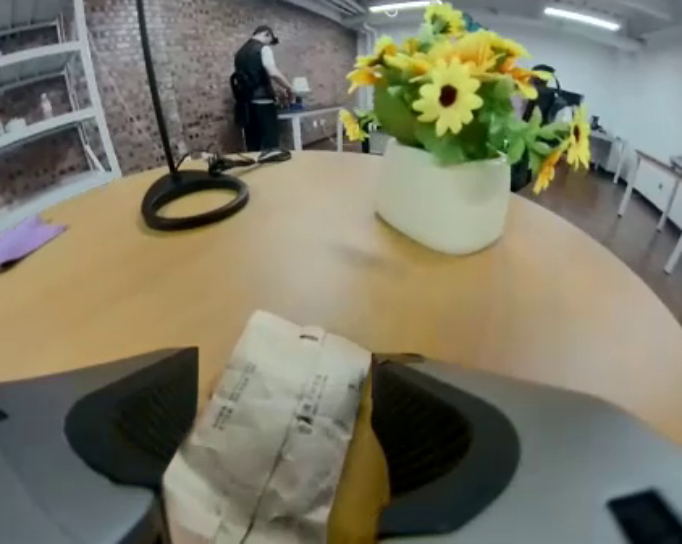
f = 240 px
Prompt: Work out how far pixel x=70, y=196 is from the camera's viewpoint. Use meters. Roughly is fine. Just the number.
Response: 0.78

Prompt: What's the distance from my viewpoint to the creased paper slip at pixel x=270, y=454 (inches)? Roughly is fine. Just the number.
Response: 3

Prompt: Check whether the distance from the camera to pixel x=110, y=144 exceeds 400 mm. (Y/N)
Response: Y

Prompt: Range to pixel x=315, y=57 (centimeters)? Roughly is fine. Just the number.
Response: 310

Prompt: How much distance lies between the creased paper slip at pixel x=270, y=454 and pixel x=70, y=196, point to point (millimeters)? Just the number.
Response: 1675

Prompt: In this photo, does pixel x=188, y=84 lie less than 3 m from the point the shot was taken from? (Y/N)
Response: Y

